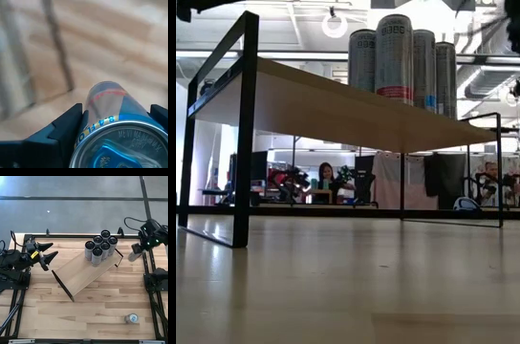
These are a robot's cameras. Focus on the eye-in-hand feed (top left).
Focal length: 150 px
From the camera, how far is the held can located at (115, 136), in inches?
About 2.6 inches.

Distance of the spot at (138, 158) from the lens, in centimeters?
About 6.5 centimeters.

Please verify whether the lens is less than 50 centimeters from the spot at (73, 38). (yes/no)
Yes.

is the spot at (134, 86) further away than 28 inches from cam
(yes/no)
No.

